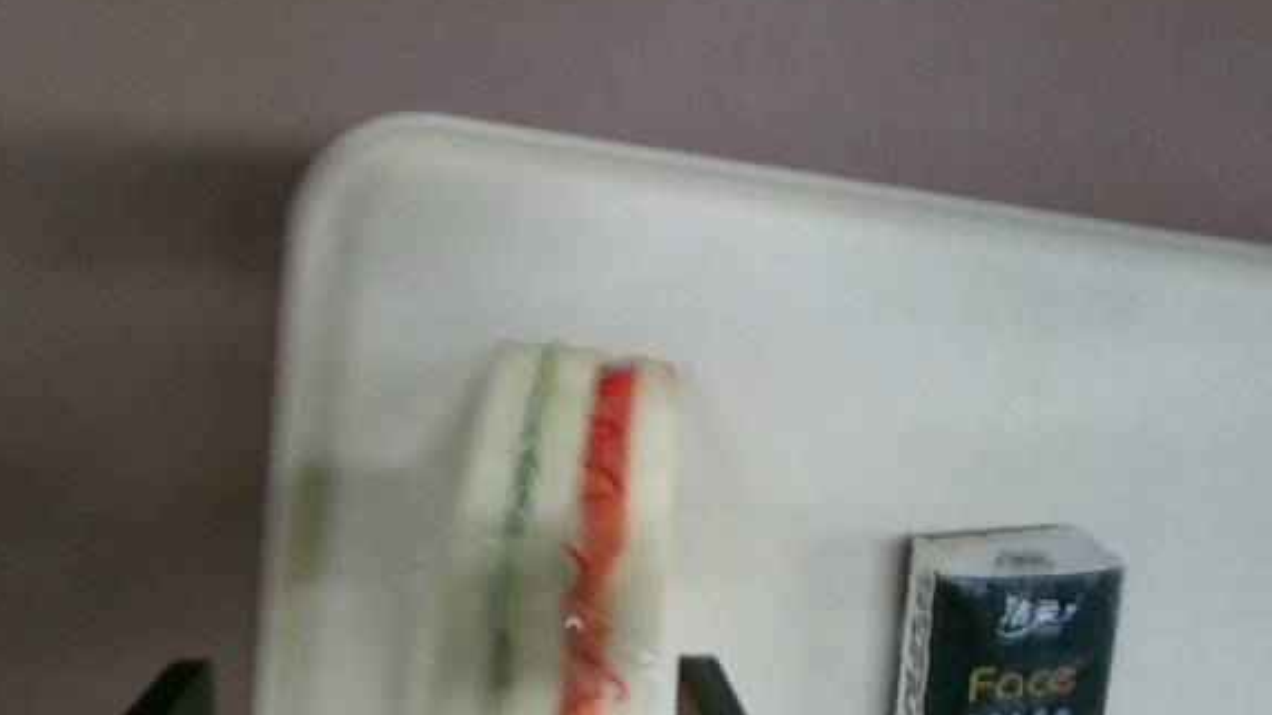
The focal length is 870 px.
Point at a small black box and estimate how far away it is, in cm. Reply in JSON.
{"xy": [1010, 660], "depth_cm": 25.0}
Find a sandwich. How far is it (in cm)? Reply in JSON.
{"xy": [549, 615], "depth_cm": 19.2}
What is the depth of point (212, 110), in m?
0.23
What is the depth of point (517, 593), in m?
0.19
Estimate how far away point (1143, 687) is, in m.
0.28
